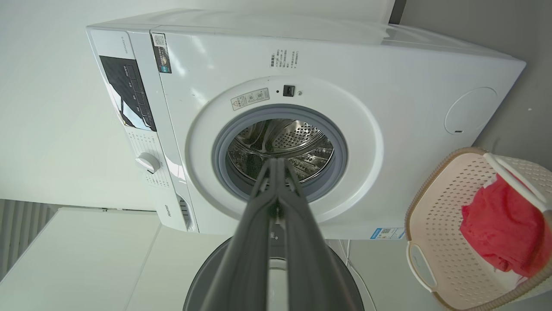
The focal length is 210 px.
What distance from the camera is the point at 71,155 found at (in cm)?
118.1

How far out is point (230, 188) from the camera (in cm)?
60.8

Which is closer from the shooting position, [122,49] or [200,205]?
[122,49]

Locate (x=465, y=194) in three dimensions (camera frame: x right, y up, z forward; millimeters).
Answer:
(457, -95, 489)

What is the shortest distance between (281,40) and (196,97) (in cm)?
19.3

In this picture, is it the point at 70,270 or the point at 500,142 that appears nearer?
the point at 500,142

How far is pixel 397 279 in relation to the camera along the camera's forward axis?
0.80 metres

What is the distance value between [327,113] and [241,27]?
0.786 ft

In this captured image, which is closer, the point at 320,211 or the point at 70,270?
the point at 320,211

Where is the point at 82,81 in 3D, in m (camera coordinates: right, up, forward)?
(-0.857, 0.325, 0.927)

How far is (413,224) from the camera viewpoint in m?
0.54

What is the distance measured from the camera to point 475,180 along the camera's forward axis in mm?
460

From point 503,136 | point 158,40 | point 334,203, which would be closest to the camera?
point 158,40

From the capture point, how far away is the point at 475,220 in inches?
16.73

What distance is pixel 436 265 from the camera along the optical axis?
48.1 centimetres

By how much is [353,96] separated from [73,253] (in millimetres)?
1685

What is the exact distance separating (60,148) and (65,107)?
1.012 ft

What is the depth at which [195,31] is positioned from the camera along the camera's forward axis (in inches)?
13.71

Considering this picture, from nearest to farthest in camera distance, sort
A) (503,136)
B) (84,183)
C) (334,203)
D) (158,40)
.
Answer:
(158,40), (503,136), (334,203), (84,183)

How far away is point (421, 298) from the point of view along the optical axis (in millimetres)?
667

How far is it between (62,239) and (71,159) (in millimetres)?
515

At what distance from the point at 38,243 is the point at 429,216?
1998 millimetres

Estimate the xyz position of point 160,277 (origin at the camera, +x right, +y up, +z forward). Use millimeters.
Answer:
(-600, -655, 1115)
